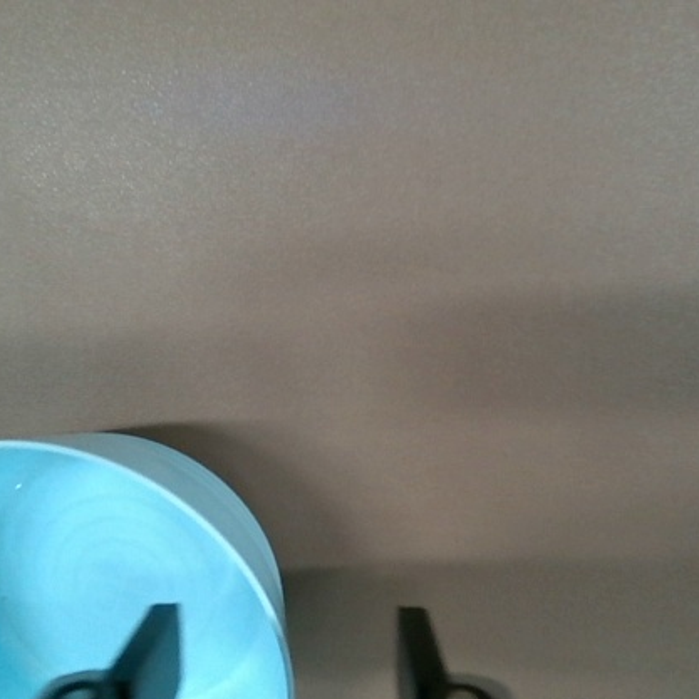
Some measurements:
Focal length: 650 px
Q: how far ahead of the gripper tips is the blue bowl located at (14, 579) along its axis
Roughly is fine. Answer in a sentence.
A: For the fingertips to be even with the blue bowl located at (14, 579), the arm must advance 4cm.
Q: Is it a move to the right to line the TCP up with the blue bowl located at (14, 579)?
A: No
